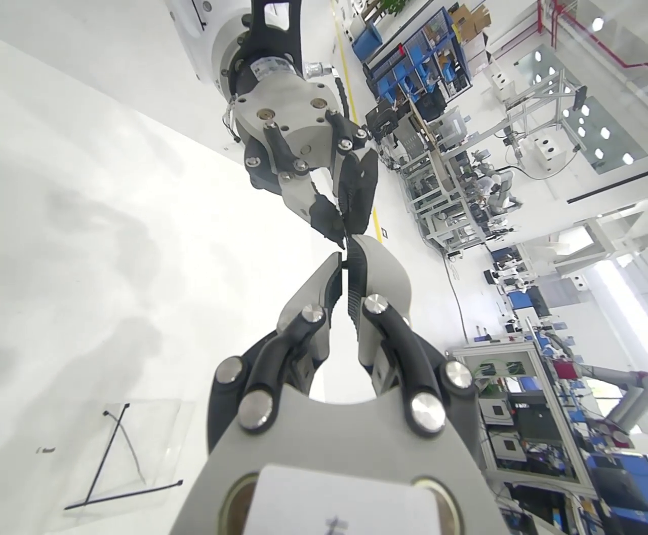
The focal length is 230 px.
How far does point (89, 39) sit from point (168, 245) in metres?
1.522

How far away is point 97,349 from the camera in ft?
0.885

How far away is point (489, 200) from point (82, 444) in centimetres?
434.3

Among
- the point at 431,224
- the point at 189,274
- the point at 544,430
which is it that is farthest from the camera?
the point at 431,224

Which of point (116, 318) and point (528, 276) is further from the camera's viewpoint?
point (528, 276)

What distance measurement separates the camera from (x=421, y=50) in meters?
4.510

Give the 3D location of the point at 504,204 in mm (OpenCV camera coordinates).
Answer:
(2472, -705, 3445)

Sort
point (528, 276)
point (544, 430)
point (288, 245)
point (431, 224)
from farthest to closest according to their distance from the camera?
1. point (528, 276)
2. point (431, 224)
3. point (544, 430)
4. point (288, 245)

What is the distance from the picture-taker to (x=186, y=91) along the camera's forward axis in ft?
4.464

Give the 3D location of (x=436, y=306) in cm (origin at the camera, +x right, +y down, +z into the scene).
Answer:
(134.6, 81.8, 327.0)

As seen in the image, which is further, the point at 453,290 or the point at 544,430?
the point at 453,290

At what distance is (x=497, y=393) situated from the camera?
263.2 cm

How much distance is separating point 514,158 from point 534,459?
434.0cm

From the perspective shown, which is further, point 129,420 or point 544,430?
point 544,430

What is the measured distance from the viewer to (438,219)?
4.057 m

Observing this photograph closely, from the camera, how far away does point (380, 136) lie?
381.0cm

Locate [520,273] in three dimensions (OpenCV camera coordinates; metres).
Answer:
(5.283, 0.697, 6.736)

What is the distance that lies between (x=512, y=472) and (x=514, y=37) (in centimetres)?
907.5

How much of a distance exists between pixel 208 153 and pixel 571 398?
4.007m

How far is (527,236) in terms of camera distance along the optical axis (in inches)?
260.95

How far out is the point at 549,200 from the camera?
6.365 meters

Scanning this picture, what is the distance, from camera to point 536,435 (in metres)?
2.595

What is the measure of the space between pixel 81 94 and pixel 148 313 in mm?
353
